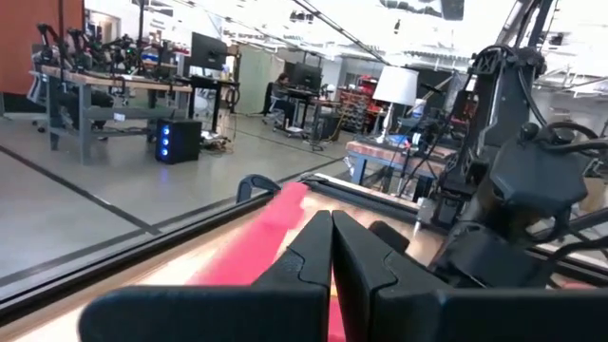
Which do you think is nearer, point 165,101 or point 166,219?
point 166,219

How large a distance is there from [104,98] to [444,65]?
15.831 feet

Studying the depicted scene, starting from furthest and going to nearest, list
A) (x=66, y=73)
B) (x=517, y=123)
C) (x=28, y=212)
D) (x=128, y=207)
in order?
1. (x=66, y=73)
2. (x=128, y=207)
3. (x=28, y=212)
4. (x=517, y=123)

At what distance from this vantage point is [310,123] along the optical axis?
5.647 metres

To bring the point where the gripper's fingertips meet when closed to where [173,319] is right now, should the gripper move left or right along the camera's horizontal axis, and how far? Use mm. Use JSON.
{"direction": "left", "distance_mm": 25}

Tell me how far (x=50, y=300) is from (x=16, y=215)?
7.497 feet

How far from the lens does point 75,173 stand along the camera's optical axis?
2.808 m

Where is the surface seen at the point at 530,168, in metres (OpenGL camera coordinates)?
(0.186, 0.004, -0.253)

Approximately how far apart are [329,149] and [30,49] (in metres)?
4.095

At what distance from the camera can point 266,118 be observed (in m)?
5.837

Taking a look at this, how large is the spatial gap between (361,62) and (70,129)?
4.220 metres

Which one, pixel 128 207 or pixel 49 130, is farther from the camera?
pixel 49 130

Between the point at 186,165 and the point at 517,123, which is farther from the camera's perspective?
the point at 186,165

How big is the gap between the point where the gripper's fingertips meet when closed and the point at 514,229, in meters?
0.252

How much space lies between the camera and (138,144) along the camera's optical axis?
410.8cm

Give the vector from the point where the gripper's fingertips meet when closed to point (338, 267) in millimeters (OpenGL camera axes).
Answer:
(-1, -8, 19)

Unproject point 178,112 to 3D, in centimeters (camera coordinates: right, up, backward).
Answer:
(-164.2, 78.2, -393.5)

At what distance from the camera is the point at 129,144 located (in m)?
4.033

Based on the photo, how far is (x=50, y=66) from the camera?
3.204 metres

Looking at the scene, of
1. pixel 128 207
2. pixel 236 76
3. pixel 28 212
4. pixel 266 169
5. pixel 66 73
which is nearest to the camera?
pixel 28 212

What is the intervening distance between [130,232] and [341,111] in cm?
394.4

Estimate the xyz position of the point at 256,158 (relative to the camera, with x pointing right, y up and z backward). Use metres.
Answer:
(-0.717, 0.223, -4.504)

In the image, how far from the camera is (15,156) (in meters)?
2.919

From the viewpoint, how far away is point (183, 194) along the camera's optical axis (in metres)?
2.838

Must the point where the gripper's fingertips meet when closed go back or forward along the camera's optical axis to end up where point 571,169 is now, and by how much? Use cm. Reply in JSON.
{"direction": "forward", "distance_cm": 13.8}

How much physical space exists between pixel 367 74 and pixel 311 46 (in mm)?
1073

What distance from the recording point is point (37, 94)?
3626 mm
